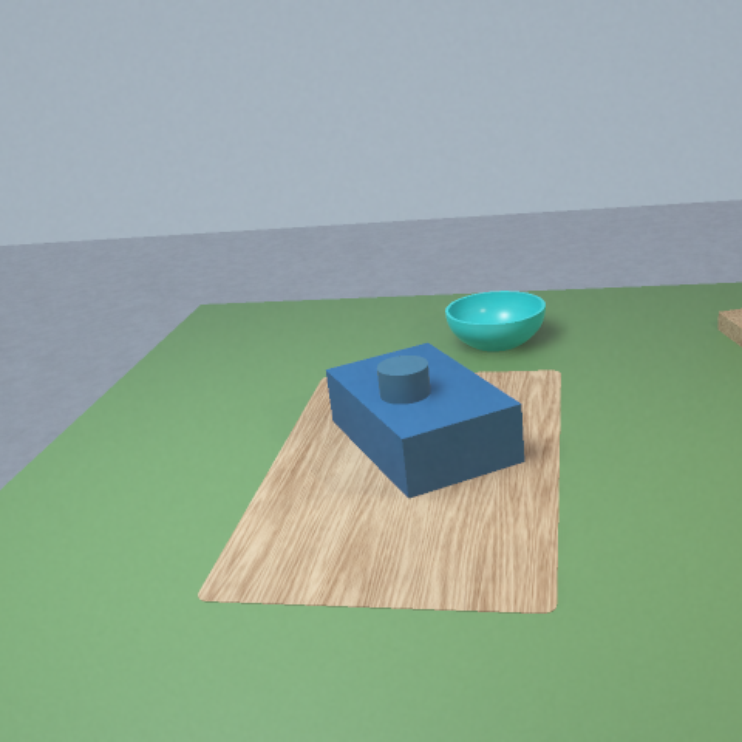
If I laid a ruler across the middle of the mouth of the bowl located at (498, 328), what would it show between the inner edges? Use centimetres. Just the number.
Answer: 11.3
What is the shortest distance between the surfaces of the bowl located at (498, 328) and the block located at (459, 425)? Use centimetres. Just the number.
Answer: 10.0
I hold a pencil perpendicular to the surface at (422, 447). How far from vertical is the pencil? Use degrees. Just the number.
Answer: 90
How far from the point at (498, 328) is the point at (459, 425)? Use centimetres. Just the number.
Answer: 28.4
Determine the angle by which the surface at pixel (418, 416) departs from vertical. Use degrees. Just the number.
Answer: 90
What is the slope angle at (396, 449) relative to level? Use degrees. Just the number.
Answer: 90
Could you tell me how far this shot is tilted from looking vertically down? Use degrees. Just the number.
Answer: 67
